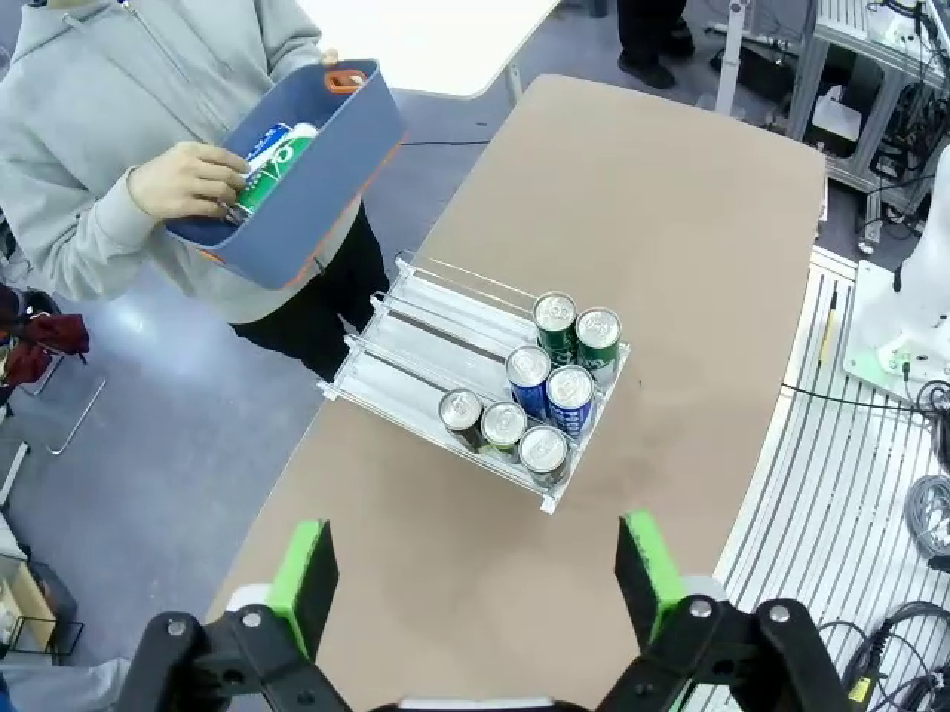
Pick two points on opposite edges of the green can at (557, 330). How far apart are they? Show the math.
Physical span ~ 4.3 cm
Opposite edges: (538, 330), (575, 330)
Apparent span = 575 - 538 = 37 px
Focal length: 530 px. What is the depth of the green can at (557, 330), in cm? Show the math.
Depth = focal length * physical span / apparent span = 530 * 4.3 / 37 = 61.6 cm
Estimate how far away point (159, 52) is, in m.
0.490
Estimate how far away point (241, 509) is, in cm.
169.6
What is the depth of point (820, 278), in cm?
84.9
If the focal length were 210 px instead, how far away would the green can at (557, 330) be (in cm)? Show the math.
Depth = focal length * physical span / apparent span = 210 * 4.3 / 37 = 24.4 cm
